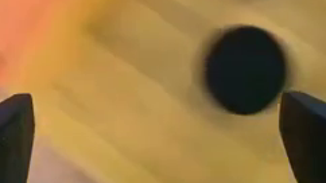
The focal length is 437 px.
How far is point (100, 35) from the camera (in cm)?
34.1
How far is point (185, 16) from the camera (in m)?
0.332
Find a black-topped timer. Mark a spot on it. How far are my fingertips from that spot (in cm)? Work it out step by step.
Where the fingertips would meet: at (166, 107), depth ≈ 10.9 cm
Black-topped timer: at (245, 69), depth ≈ 22.0 cm
Forward = object depth − fingertip depth = 22.0 − 10.9 = 11.1 cm
Right of the fingertips ≈ 5.1 cm
Down from the fingertips ≈ 0.0 cm
Total distance = √(forward² + right² + down²) = √(11.1² + 5.1² + 0.0²) = 12.2 cm
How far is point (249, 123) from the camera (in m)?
0.315
